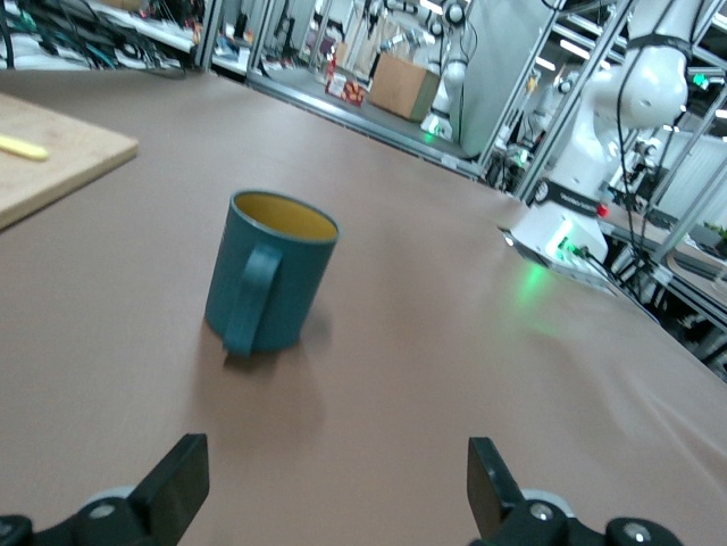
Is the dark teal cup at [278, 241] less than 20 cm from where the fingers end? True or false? True.
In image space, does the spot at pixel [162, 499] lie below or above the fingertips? Below.
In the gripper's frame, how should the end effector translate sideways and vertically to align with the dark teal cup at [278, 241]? Left 4.6 cm / up 7.5 cm.
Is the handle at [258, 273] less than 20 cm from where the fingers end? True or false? True.
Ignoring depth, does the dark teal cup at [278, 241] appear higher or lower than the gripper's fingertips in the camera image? Higher.
